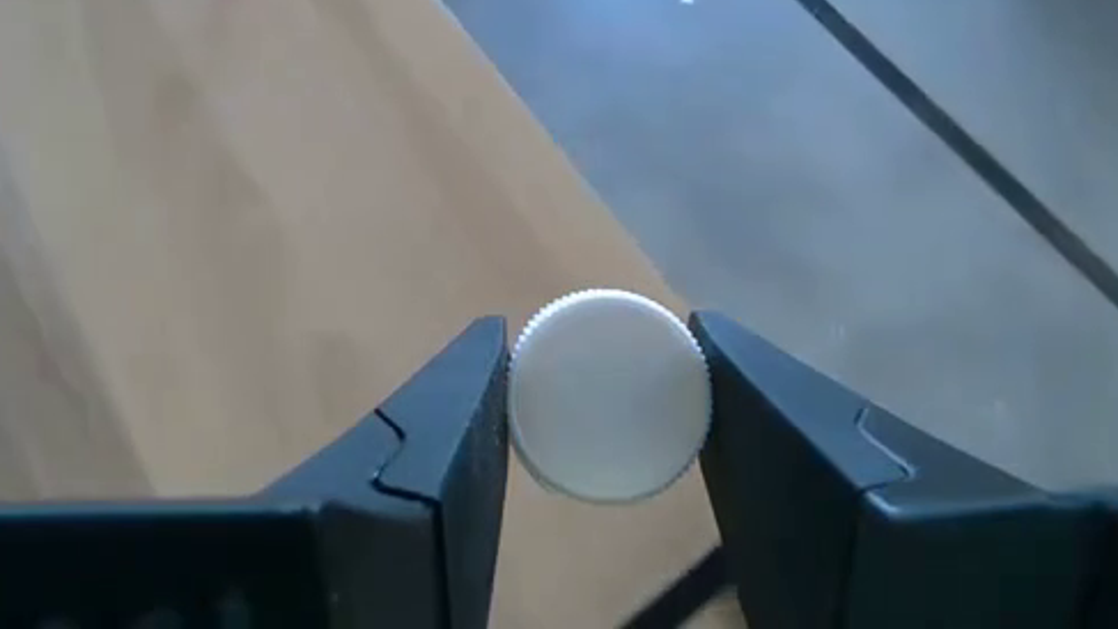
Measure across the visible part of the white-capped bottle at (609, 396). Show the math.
Real size ≈ 2.6 cm
Edge pixels: (609, 290), (609, 503)
Apparent size = 503 - 290 = 213 px
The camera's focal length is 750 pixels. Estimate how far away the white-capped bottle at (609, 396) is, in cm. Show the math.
Distance = focal length × real size / apparent size = 750 × 2.6 / 213 = 9.2 cm
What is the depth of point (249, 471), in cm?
25.0
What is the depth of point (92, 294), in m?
0.271
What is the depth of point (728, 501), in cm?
8.7
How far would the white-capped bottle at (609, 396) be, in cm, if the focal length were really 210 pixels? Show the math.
Distance = focal length × real size / apparent size = 210 × 2.6 / 213 = 2.6 cm
